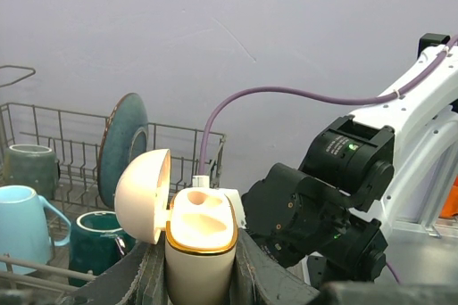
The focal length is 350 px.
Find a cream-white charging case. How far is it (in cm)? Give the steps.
Pixel: (199, 225)
Endpoints: (137, 156), (227, 291)
Size in pixels = √((227 - 137)² + (291 - 156)²) = 162 px
Real size ≈ 5.6 cm
Distance from the camera = focal length · real size / size in pixels = 350 · 5.6 / 162 = 12.1 cm
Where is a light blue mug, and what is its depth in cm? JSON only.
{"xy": [14, 224], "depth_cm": 44.3}
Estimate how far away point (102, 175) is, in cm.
54.5
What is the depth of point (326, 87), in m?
0.689
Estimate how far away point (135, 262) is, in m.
0.101
